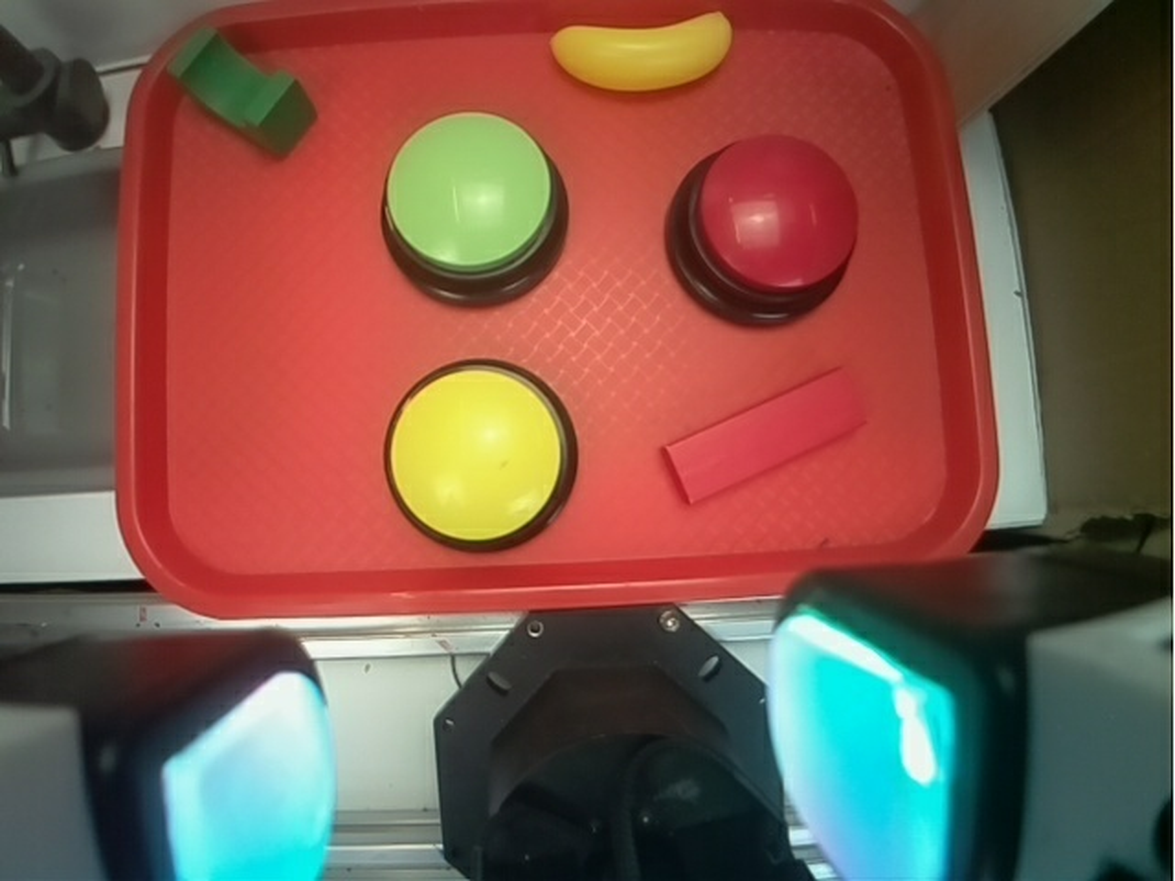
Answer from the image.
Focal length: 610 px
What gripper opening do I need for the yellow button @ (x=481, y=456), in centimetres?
About 7.1 centimetres across.

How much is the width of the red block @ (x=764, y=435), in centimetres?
About 2.9 centimetres, judging by the image.

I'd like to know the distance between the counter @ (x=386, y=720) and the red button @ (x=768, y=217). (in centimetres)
The distance is about 28.0 centimetres.

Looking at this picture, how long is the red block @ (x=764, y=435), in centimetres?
Around 9.5 centimetres, longest side.

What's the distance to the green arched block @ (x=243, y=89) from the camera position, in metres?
Depth: 0.267 metres.

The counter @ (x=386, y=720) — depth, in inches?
Approximately 10.9 inches.

